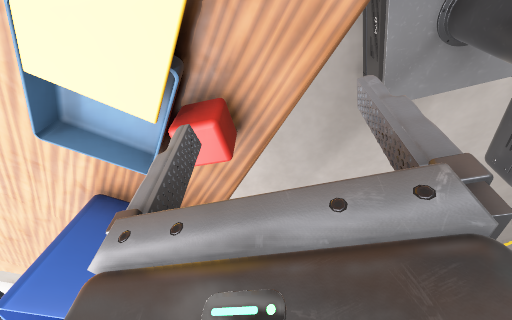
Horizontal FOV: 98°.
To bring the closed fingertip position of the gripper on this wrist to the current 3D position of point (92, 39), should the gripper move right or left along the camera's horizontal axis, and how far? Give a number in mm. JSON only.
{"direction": "left", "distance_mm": 126}

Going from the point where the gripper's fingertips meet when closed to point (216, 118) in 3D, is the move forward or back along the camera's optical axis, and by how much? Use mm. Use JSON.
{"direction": "forward", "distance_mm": 49}

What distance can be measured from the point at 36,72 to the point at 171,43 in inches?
4.59

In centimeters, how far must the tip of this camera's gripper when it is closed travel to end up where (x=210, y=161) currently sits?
9.7

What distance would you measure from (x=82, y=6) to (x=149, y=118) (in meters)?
0.086

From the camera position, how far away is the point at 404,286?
43 millimetres

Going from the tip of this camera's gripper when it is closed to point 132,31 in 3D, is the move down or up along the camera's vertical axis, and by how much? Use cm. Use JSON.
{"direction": "up", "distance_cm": 5.9}

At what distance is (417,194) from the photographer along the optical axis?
0.184 feet

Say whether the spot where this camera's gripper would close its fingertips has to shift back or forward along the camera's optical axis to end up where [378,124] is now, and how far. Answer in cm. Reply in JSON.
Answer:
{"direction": "back", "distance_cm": 4.2}

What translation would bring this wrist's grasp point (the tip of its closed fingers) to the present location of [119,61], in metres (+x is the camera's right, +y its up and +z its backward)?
(-0.112, 0.044, -0.019)

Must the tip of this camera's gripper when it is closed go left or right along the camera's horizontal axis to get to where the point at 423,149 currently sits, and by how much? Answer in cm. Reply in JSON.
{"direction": "right", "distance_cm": 5.1}

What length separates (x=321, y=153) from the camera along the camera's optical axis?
1.382 metres

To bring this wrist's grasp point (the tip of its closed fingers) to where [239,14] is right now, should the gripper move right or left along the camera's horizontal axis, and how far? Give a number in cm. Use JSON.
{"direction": "left", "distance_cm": 2.2}

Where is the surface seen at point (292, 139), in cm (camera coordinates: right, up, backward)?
(21.4, 12.0, -132.0)

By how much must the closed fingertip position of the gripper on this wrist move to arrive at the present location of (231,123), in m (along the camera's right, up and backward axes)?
(-0.035, 0.009, -0.087)

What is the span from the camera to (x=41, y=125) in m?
0.232

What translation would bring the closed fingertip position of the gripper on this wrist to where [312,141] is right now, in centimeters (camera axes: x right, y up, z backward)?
(32.3, 7.9, -117.2)

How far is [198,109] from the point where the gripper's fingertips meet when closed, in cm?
9.5

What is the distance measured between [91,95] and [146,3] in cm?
9.5

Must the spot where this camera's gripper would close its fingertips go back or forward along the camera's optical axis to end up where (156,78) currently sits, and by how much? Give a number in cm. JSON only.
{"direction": "forward", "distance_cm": 2.6}
